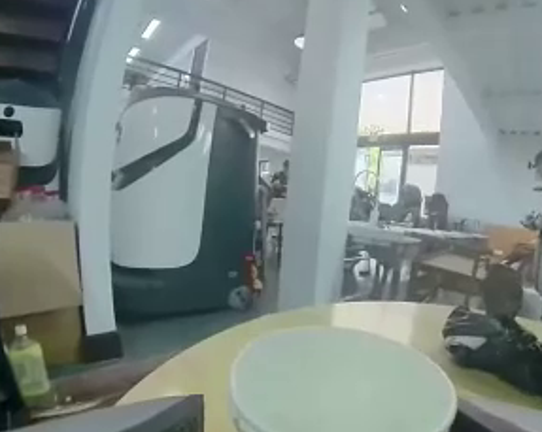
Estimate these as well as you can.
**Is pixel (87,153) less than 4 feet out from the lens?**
Yep.

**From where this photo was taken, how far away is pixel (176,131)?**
Somewhere near 4.1 feet.

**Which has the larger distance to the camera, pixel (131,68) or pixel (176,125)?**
That's pixel (131,68).

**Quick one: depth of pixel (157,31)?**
Estimated at 19.5 feet.

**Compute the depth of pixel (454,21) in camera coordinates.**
Roughly 7.0 feet.

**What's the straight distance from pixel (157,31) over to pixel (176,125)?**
Best guess: 21.0 feet.

